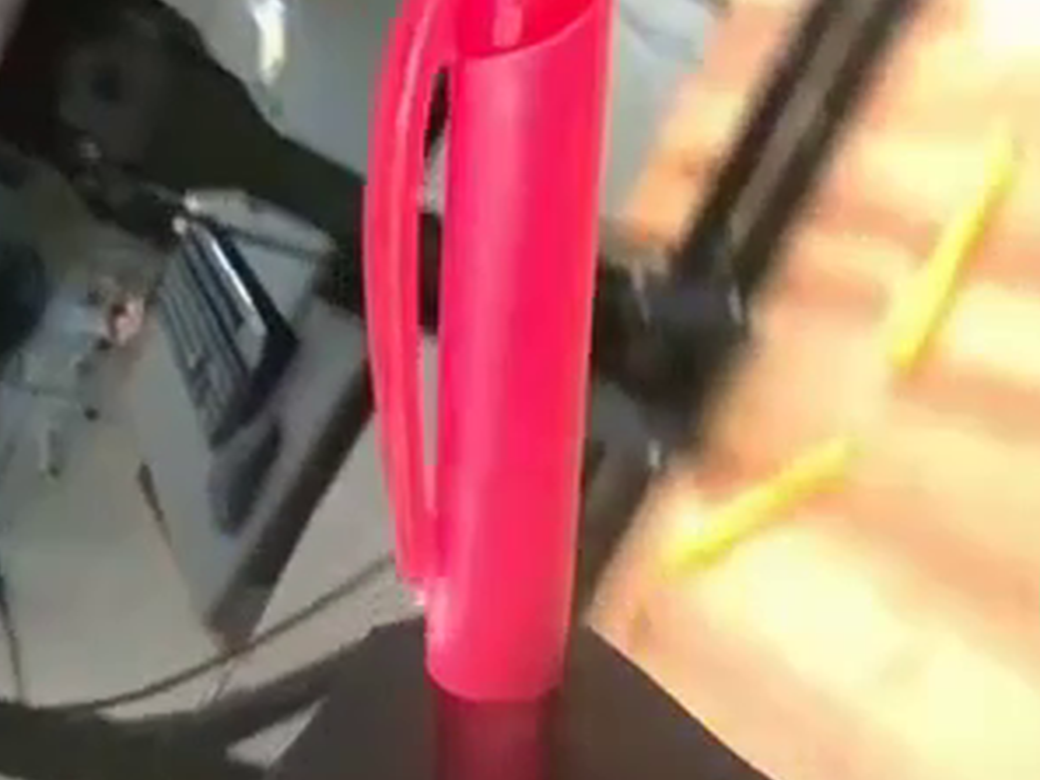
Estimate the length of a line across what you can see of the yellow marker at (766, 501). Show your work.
Real size ~ 13.1 cm
Edge pixels: (667, 557), (853, 453)
Apparent size = sqrt((853 - 667)**2 + (557 - 453)**2) = 213 px
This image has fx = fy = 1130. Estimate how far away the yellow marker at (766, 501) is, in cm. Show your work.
Distance = focal length * real size / apparent size = 1130 * 13.1 / 213 = 69.5 cm
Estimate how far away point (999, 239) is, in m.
0.602
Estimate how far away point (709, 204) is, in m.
0.790
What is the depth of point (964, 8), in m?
0.676
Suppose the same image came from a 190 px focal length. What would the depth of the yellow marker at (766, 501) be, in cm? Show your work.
Distance = focal length * real size / apparent size = 190 * 13.1 / 213 = 11.7 cm
